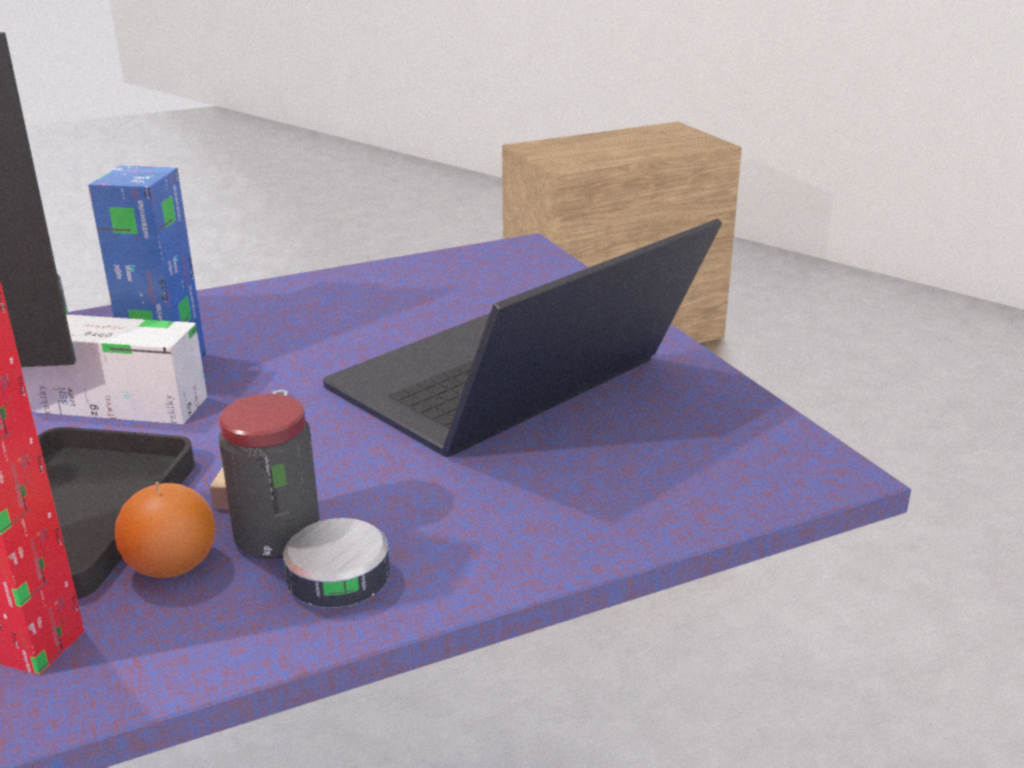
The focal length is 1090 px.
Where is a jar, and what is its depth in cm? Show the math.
Pixel: (268, 472)
Opposite edges: (258, 395), (283, 556)
Span in the image = √((283 - 258)² + (556 - 395)²) = 163 px
True span ≈ 13.9 cm
Depth = focal length · true span / span in the image = 1090 · 13.9 / 163 = 93.0 cm
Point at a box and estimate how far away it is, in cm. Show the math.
Pixel: (146, 245)
Opposite edges: (105, 270), (190, 257)
Span in the image = √((190 - 105)² + (270 - 257)²) = 86 px
True span ≈ 9.2 cm
Depth = focal length · true span / span in the image = 1090 · 9.2 / 86 = 116.6 cm
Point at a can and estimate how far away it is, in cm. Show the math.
Pixel: (336, 563)
Opposite edges: (285, 570), (388, 556)
Span in the image = √((388 - 285)² + (570 - 556)²) = 104 px
True span ≈ 8.2 cm
Depth = focal length · true span / span in the image = 1090 · 8.2 / 104 = 85.9 cm
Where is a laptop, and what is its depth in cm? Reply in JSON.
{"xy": [530, 348], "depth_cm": 103.3}
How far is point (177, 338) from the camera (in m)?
1.12
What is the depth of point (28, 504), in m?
0.77
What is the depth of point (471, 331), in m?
1.31
